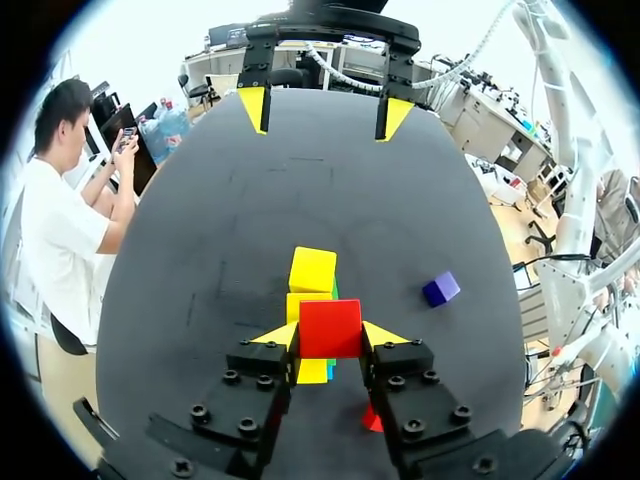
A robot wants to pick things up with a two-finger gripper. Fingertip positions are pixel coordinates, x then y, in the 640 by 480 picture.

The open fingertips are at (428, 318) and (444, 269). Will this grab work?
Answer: Yes

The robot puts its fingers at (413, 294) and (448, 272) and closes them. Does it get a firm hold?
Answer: Yes

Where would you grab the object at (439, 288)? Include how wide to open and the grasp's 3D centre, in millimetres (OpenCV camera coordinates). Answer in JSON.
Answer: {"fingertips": [[424, 271], [448, 312]], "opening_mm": 63, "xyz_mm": [134, 60, 236]}

